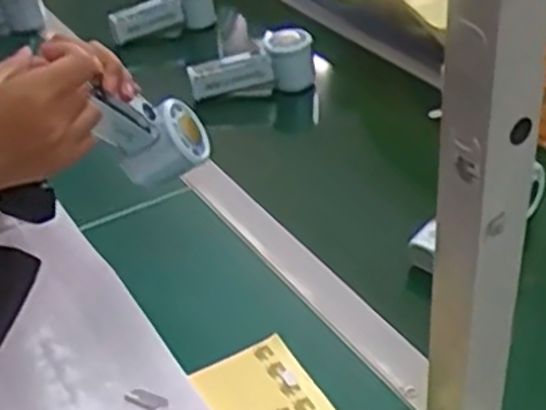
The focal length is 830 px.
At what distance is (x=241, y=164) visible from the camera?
112.4 centimetres

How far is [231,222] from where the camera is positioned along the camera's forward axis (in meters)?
0.91

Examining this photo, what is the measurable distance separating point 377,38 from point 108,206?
0.51 meters

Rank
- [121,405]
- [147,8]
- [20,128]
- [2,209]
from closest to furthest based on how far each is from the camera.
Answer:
[20,128]
[121,405]
[2,209]
[147,8]

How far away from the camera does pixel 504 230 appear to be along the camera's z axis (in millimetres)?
461

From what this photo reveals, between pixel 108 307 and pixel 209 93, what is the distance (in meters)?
0.45

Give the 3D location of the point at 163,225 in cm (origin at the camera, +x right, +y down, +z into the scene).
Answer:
(-11.4, 2.1, 87.0)

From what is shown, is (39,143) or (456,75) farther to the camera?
(39,143)

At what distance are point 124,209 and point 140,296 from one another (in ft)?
0.47

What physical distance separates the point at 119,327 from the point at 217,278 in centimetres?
31.5

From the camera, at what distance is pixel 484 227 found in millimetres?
453

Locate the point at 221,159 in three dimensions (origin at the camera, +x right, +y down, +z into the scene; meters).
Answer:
(-0.067, -0.059, 1.086)

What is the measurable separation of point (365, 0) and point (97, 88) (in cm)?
57.7

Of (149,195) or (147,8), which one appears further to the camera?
(147,8)

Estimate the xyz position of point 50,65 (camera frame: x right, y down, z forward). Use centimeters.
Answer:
(-14.0, -8.8, 53.8)

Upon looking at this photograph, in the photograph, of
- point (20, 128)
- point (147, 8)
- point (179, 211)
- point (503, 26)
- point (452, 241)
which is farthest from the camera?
point (147, 8)

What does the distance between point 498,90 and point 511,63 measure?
0.046 ft

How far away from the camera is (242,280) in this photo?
3.207ft

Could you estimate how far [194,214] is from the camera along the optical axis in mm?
880

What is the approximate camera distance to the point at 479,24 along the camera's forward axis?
1.272 feet

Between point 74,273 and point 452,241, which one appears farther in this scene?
point 74,273

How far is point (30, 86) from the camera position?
0.53 metres

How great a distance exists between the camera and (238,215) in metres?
0.91
